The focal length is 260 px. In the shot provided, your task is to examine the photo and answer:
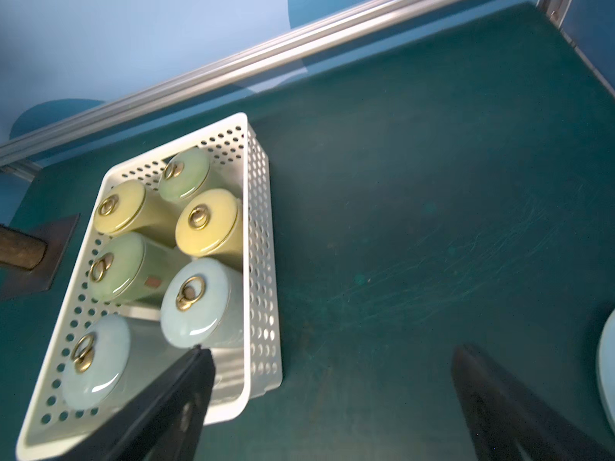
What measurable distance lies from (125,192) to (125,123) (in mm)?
296

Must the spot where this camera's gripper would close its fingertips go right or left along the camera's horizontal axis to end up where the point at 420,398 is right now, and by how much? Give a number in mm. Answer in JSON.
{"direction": "right", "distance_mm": 101}

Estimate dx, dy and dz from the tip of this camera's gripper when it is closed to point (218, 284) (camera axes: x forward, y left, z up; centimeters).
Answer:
(17.1, 9.6, -0.3)

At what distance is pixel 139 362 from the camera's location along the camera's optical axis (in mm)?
292

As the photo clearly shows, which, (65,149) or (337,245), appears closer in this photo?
(337,245)

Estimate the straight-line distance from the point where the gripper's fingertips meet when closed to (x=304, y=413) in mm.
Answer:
222

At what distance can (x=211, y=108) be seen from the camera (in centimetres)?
55.2

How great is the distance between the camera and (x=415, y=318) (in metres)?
0.273

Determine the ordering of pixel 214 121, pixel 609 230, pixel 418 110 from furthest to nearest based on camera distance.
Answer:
pixel 214 121, pixel 418 110, pixel 609 230

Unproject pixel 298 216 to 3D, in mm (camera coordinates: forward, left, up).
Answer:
(375, 12, 21)

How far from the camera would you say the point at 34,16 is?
43.5 centimetres

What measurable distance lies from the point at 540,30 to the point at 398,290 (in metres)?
0.439

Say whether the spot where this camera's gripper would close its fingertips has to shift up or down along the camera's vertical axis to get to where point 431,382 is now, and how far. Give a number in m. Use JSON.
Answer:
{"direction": "down", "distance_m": 0.091}

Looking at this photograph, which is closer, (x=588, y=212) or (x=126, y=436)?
(x=126, y=436)

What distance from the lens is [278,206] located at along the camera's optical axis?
394 millimetres

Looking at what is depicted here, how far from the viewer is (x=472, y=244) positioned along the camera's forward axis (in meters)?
0.280

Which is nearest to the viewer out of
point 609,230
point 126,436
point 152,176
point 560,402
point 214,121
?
point 126,436

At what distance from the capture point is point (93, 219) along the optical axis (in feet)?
1.308

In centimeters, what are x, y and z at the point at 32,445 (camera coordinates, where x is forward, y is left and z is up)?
(28.1, 26.3, -19.3)

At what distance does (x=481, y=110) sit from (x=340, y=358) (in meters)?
0.360

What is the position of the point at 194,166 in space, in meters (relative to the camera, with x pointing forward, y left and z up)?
(0.357, 0.150, 0.082)

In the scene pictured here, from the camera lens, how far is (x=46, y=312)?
1.571ft

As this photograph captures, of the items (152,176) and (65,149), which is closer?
(152,176)

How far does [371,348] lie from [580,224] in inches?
10.05

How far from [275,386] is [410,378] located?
140 millimetres

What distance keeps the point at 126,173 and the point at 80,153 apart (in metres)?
0.366

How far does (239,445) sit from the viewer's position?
0.288 meters
